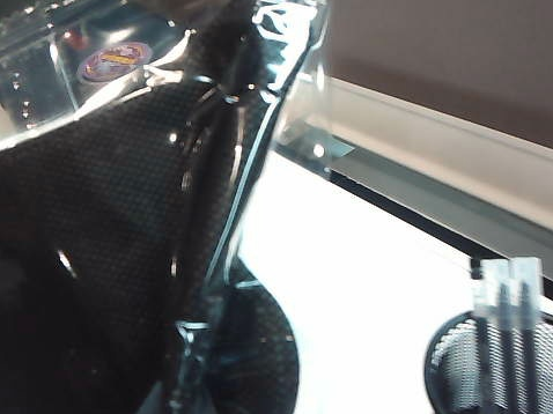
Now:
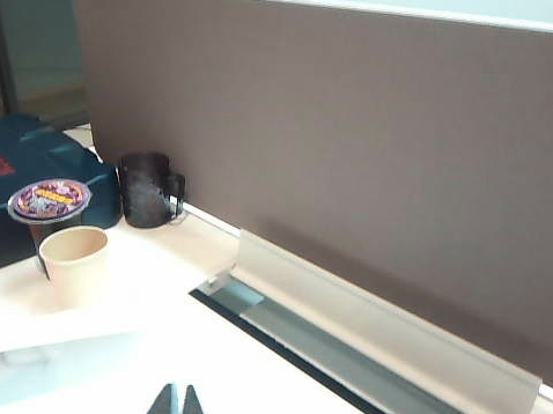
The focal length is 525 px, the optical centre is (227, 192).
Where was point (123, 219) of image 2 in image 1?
hidden
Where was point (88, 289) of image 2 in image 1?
hidden
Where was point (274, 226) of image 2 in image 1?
[361, 68]
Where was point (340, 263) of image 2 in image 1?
[436, 95]
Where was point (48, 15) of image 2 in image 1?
out of view
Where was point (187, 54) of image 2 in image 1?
out of view
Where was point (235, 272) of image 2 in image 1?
[323, 124]
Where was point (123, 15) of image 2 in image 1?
out of view
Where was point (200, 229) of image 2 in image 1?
hidden
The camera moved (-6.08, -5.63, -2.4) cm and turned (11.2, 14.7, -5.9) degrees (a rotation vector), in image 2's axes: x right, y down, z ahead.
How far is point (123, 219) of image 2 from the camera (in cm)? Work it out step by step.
Same point in image 1: hidden, so can't triangulate
Depth ≈ 82.5 cm
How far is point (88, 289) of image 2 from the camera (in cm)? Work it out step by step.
Same point in image 1: hidden, so can't triangulate
Depth ≈ 58.9 cm
